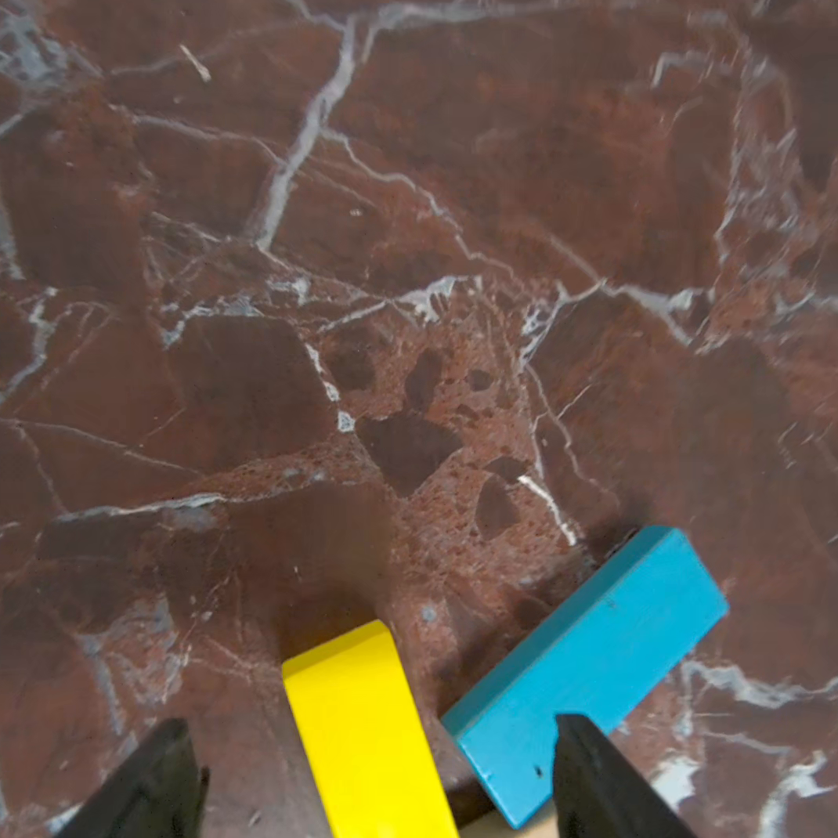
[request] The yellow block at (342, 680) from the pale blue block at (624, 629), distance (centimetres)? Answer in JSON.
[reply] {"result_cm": 8.4}
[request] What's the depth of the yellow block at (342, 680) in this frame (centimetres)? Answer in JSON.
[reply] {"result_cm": 13.7}
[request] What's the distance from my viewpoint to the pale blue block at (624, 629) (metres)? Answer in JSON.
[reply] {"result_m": 0.154}
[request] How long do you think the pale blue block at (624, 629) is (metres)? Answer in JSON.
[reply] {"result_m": 0.089}
